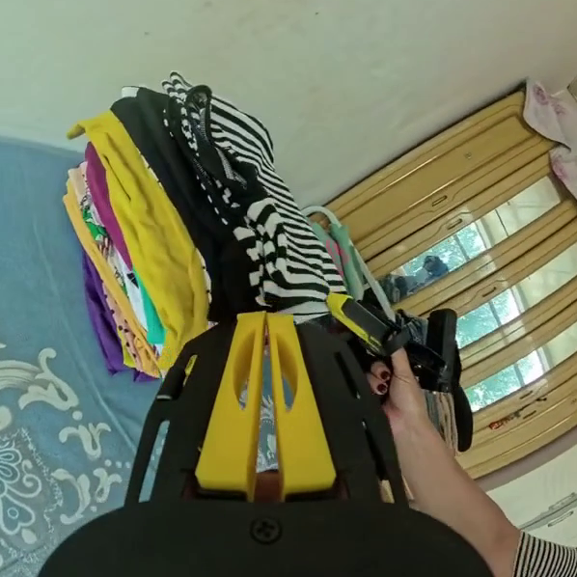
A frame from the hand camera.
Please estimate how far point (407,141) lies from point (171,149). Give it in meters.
Around 1.545 m, point to point.
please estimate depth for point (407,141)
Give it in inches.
It's about 54.5 in away.
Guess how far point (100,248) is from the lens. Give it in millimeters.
Depth: 318 mm.
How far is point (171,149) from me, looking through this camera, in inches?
10.8 in.
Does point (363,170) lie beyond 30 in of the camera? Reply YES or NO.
YES
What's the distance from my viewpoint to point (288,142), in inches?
Approximately 37.3 in.
